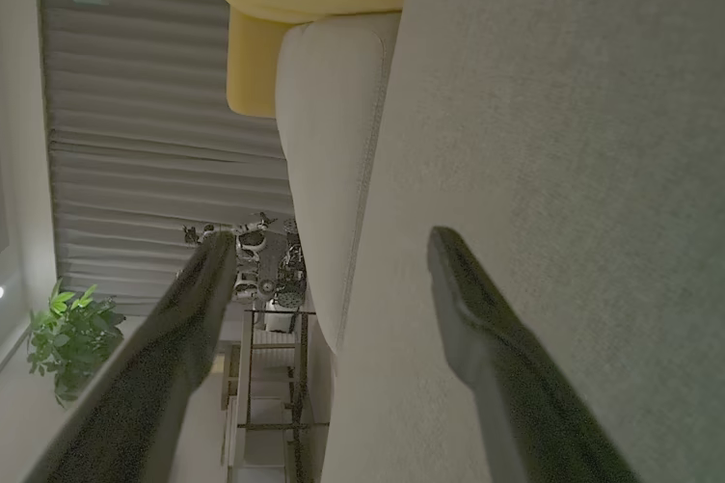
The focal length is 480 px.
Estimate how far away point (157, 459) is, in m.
0.066
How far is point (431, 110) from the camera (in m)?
0.295
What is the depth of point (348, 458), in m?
0.438
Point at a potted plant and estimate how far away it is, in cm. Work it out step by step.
Pixel: (74, 338)
Edges: (39, 373), (100, 299)
Size in the image = sqrt((100 - 39)**2 + (373 - 299)**2) = 96 px
Physical size ~ 72.3 cm
Depth = focal length * physical size / size in the image = 480 * 72.3 / 96 = 361.5 cm
